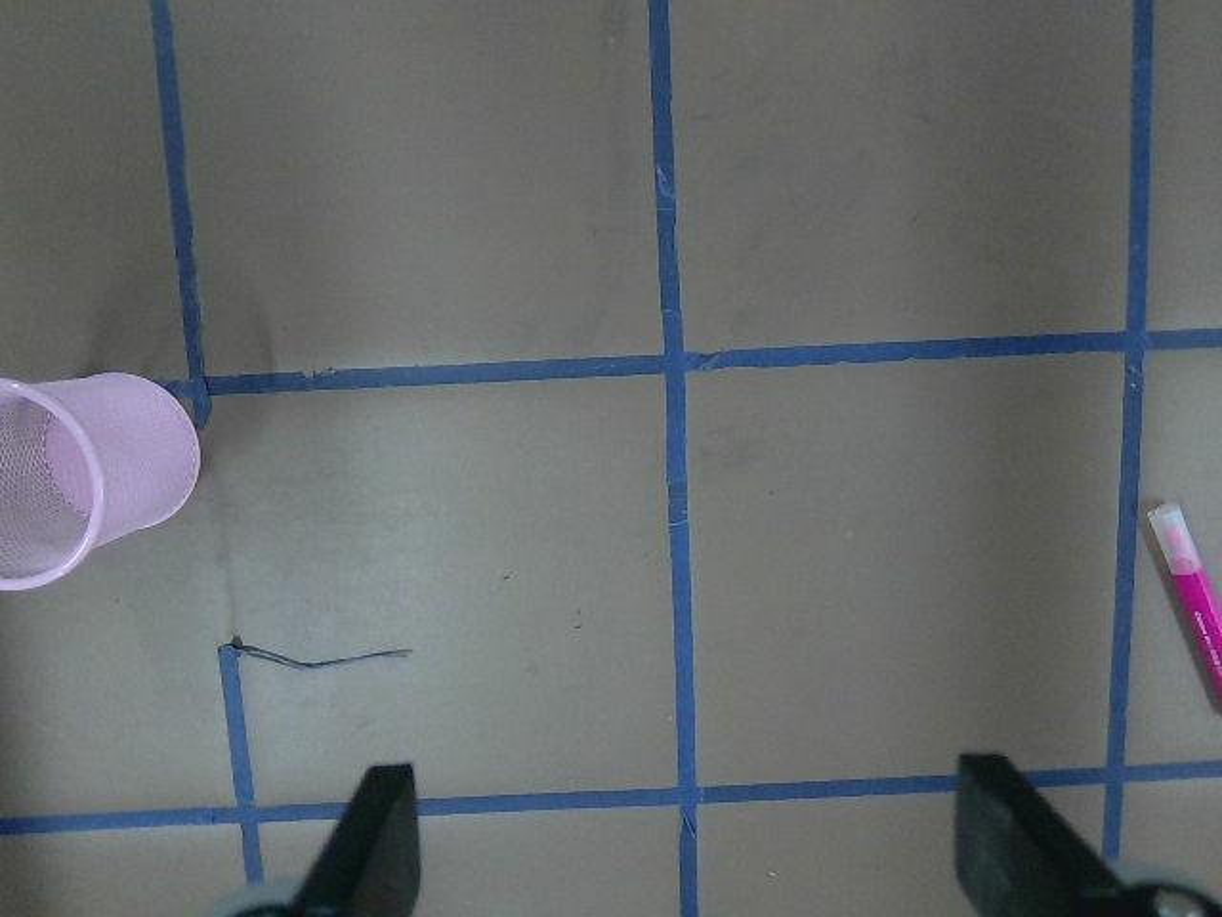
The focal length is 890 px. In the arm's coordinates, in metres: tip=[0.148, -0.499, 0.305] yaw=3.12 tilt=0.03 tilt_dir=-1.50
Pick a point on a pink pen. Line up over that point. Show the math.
Pink pen: pixel (1194, 587)
Going straight down, the gripper lands at: (641, 518)
Error right in the picture ~ 0.290 m
Error up in the picture ~ -0.043 m
Picture right, in the arm's axes = (cos(yaw), sin(yaw)) = (cos(3.12), sin(3.12)) = (-1.000, 0.022)
Picture up, in the arm's axes = (-sin(yaw), cos(yaw)) = (-0.022, -1.000)
Move = error right * picture right + error up * picture up = 0.290 * (-1.000, 0.022) + (-0.043) * (-0.022, -1.000) = (-0.289, 0.049) m
Goal = tip + move = (0.148, -0.499) + (-0.289, 0.049) = (-0.141, -0.450) m
Distance to move = sqrt((-0.289)**2 + 0.049**2) = 0.293 m
Lined up before the move (within 0.02 m)? 0.293 >= 0.02, so no
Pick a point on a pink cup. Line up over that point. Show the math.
Pink cup: pixel (100, 449)
Going straight down, the gripper lands at: (641, 518)
Error right in the picture ~ -0.227 m
Error up in the picture ~ 0.048 m
Picture right, in the arm's axes = (cos(yaw), sin(yaw)) = (cos(3.12), sin(3.12)) = (-1.000, 0.022)
Picture up, in the arm's axes = (-sin(yaw), cos(yaw)) = (-0.022, -1.000)
Move = error right * picture right + error up * picture up = -0.227 * (-1.000, 0.022) + 0.048 * (-0.022, -1.000) = (0.226, -0.053) m
Goal = tip + move = (0.148, -0.499) + (0.226, -0.053) = (0.374, -0.552) m
Distance to move = sqrt(0.226**2 + (-0.053)**2) = 0.232 m
Lined up before the move (within 0.02 m)? 0.232 >= 0.02, so no
